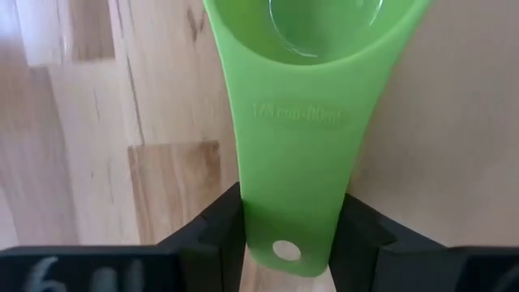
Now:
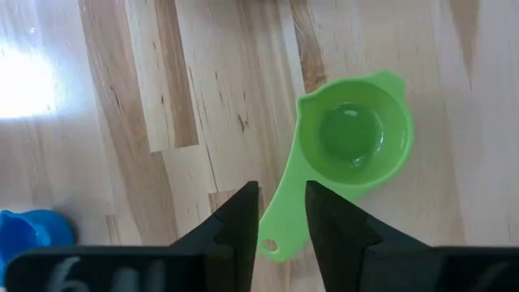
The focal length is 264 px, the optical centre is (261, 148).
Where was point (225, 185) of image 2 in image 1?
[158, 133]
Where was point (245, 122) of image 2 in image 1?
[199, 22]
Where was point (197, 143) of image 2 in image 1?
[112, 55]
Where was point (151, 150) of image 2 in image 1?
[29, 63]
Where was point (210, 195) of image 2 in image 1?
[131, 149]
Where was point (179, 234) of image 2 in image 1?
[77, 209]
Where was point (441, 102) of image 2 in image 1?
out of view
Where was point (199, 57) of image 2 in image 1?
out of view
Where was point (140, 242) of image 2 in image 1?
[10, 219]
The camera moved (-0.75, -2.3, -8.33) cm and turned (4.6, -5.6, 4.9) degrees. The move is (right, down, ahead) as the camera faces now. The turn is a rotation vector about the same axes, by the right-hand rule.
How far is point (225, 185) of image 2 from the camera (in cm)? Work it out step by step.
Match in image 1: (158, 133)
Lens distortion: small
Without the rotation = (158, 133) rotated by (-4.6, 5.6, -4.9) degrees = (187, 162)
Parallax in x = 187 - 225 = -38 px
Pixels from centre = 187 - 261 = -74 px
Depth = (focal length * move right - pixels from centre * move ahead) / parallax = (264 * (-0.75) - (-74) * (-8.33)) / (-38) = (-198 - 616.42) / (-38) = -814.42 / (-38) = 21.4 cm
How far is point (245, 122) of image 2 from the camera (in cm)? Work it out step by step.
Match in image 1: (199, 22)
Lens distortion: small
Without the rotation = (199, 22) rotated by (-4.6, 5.6, -4.9) degrees = (218, 54)
Parallax in y = 54 - 122 = -68 px
Pixels from centre = 54 - 148 = -94 px
Depth = (focal length * move down - pixels from centre * move ahead) / parallax = (264 * (-2.3) - (-94) * (-8.33)) / (-68) = (-607.2 - 783.02) / (-68) = -1390.22 / (-68) = 20.4 cm
